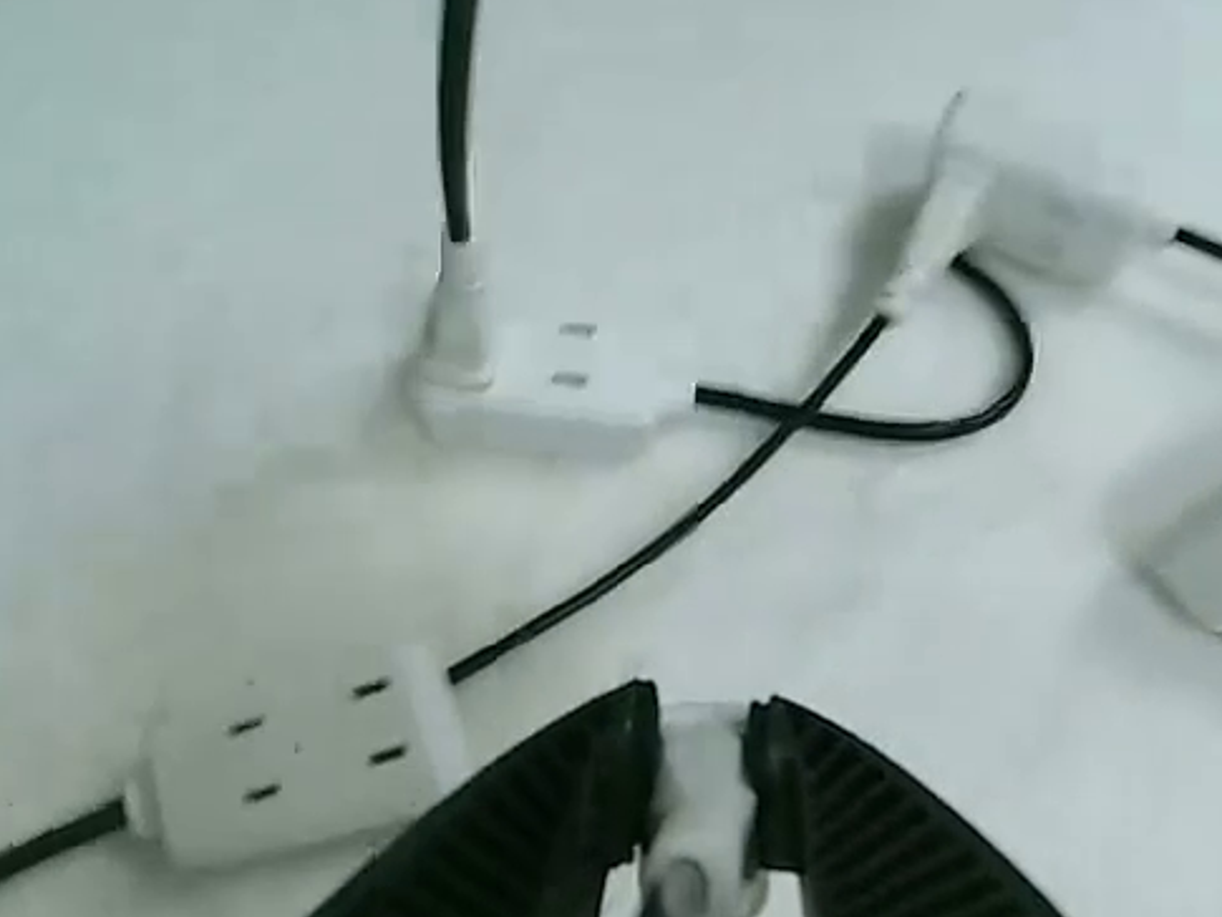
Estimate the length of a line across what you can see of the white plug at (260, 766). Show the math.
Physical size ≈ 6.2 cm
Edges: (127, 798), (458, 720)
Size in pixels = √((458 - 127)² + (798 - 720)²) = 340 px
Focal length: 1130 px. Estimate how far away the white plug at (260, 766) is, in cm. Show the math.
Depth = focal length × physical size / size in pixels = 1130 × 6.2 / 340 = 20.6 cm
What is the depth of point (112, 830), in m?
0.214
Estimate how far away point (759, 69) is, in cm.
30.0
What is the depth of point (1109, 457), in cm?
26.0
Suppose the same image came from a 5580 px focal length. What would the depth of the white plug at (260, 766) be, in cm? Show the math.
Depth = focal length × physical size / size in pixels = 5580 × 6.2 / 340 = 101.8 cm
